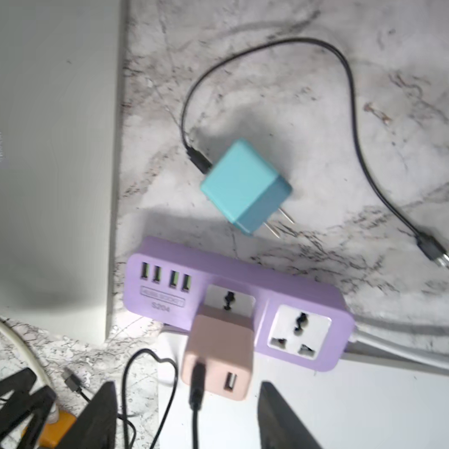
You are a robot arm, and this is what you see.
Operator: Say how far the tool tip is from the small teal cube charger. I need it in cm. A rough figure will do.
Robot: about 12 cm
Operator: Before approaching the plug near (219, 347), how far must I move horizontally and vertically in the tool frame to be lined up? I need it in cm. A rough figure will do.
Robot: 2 cm right / 4 cm down
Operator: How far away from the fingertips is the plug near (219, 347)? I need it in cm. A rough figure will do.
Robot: about 8 cm
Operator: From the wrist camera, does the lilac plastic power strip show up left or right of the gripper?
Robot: left
